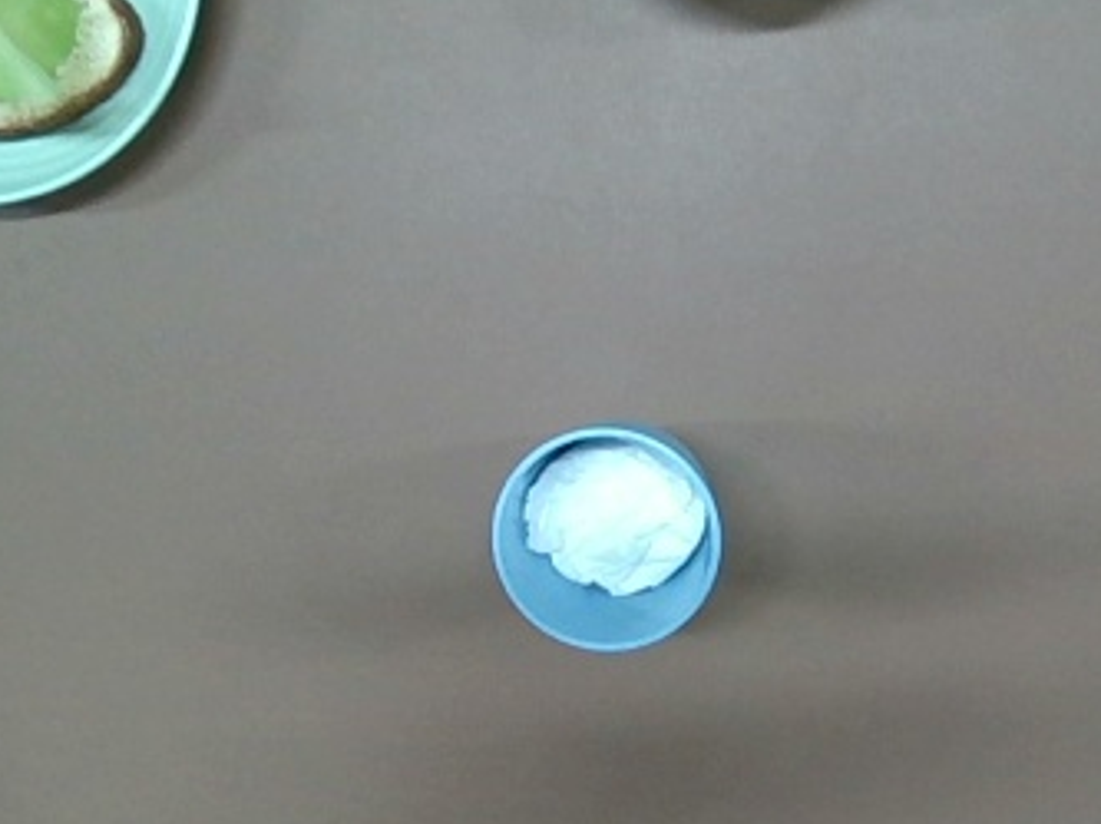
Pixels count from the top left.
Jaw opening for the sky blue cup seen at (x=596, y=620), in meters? Approximately 0.088 meters
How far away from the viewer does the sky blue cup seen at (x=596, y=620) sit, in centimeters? Approximately 50.6 centimeters
